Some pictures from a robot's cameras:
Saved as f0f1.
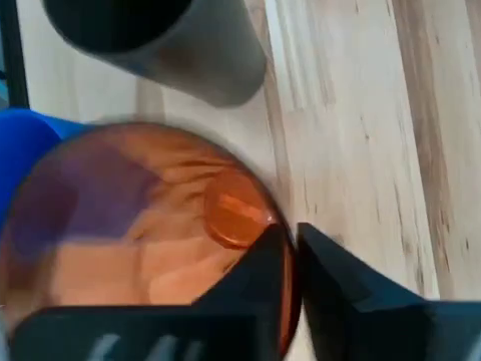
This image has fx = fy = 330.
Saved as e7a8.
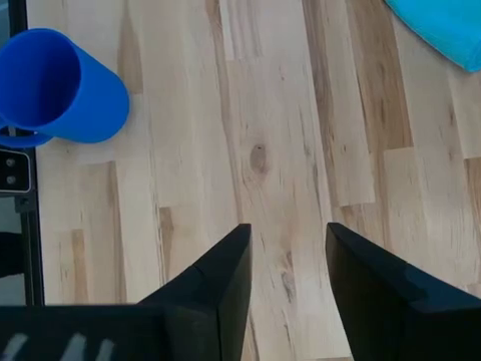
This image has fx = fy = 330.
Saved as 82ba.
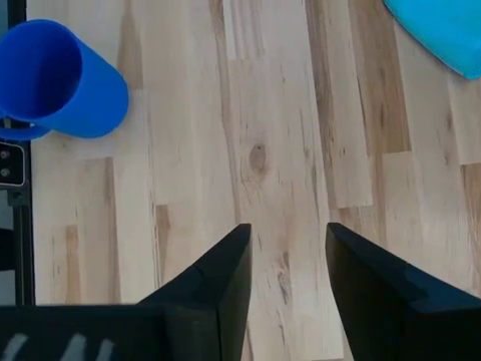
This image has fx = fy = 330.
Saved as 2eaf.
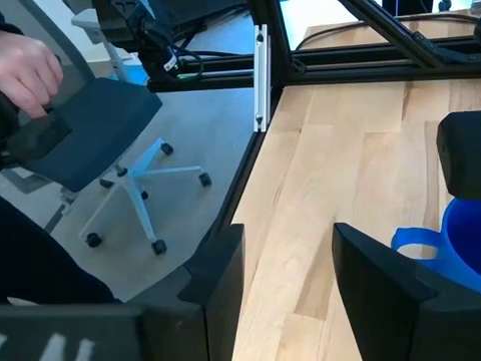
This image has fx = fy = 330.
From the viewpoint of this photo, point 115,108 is 131.2 centimetres away.
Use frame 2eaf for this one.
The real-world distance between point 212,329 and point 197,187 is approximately 161.2 centimetres.
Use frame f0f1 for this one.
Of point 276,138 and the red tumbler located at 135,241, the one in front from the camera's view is the red tumbler located at 135,241.
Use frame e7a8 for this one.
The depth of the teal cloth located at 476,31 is 29.6 centimetres.
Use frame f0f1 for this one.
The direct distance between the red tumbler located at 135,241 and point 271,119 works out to 14.1 centimetres.
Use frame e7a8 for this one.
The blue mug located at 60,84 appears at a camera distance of 34.7 centimetres.
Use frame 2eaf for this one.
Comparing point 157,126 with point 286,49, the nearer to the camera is point 286,49.
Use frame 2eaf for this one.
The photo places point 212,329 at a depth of 6.5 centimetres.
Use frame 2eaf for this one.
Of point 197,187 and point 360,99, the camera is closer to point 360,99.
